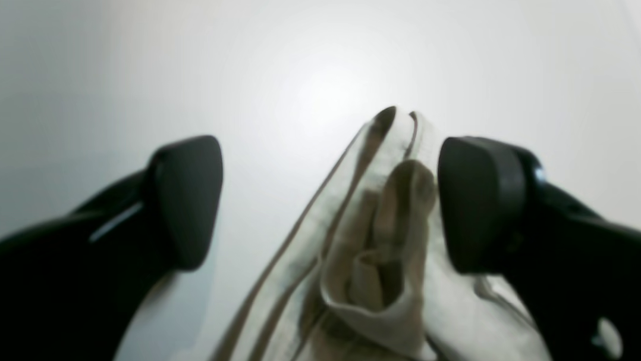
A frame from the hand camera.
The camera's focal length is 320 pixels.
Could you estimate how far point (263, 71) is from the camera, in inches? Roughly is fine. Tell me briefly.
Roughly 6 inches.
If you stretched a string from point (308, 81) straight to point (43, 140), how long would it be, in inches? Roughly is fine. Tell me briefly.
Close to 4 inches.
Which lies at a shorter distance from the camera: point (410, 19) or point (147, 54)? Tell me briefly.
point (147, 54)
